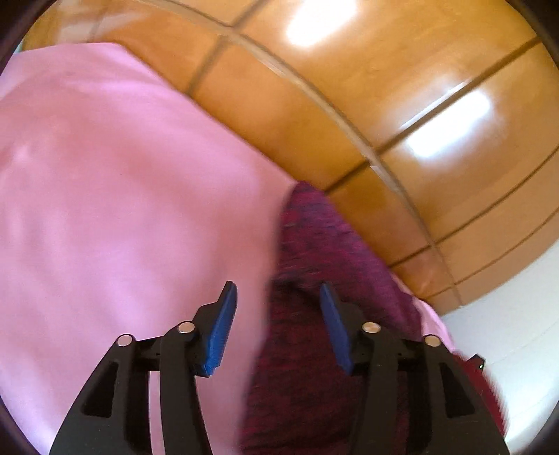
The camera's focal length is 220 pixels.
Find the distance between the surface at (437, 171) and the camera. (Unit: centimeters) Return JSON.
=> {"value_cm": 39}
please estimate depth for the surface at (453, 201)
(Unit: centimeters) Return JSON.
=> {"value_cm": 43}
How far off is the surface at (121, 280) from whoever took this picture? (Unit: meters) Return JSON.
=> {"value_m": 0.13}
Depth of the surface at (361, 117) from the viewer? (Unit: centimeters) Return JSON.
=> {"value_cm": 36}
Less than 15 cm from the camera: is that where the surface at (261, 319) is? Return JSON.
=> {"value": false}
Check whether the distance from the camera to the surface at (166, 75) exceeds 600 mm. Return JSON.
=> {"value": false}
